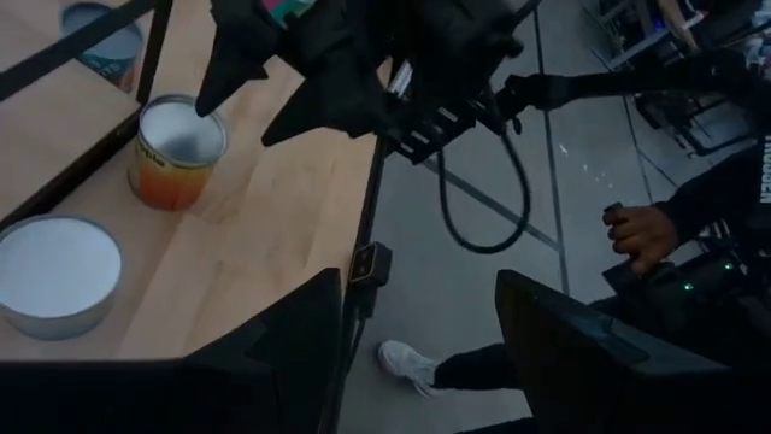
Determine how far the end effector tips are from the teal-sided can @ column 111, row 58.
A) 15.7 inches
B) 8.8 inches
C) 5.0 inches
A
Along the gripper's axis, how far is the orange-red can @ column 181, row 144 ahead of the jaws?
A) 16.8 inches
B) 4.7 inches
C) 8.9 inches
C
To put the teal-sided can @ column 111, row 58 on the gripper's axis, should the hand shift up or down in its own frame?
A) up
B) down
A
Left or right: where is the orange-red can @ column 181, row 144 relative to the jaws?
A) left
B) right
A
